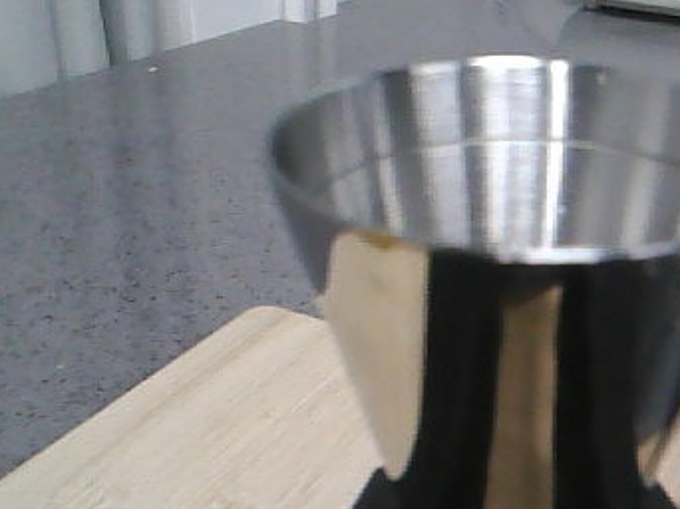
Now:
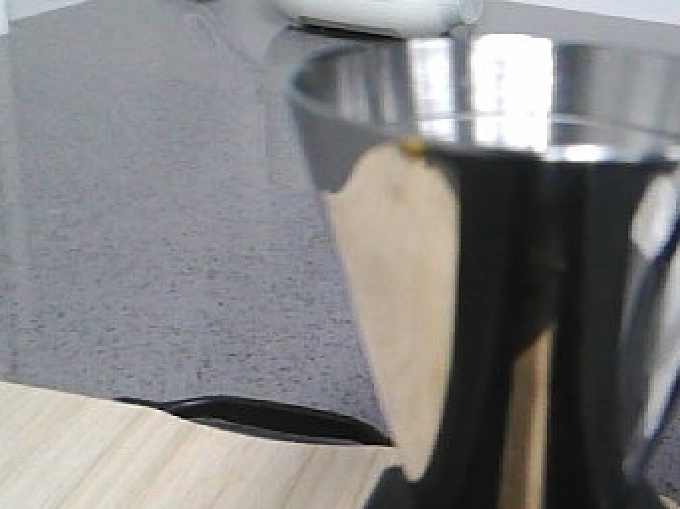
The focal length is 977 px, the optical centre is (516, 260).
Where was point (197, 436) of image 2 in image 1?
hidden
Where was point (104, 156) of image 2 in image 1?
hidden
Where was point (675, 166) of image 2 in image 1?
moved
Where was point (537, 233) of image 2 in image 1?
moved
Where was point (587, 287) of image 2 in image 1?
moved
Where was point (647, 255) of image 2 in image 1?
moved
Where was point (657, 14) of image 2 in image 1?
out of view
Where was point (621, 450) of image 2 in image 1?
on the gripper
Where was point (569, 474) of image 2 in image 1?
on the gripper
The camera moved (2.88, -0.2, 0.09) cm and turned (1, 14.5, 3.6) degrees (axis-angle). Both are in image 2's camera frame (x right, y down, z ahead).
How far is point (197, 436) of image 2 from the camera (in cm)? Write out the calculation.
Same point in image 1: hidden, so can't triangulate
Depth ≈ 31.9 cm
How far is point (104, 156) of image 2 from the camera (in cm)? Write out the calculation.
Same point in image 1: hidden, so can't triangulate
Depth ≈ 59.7 cm
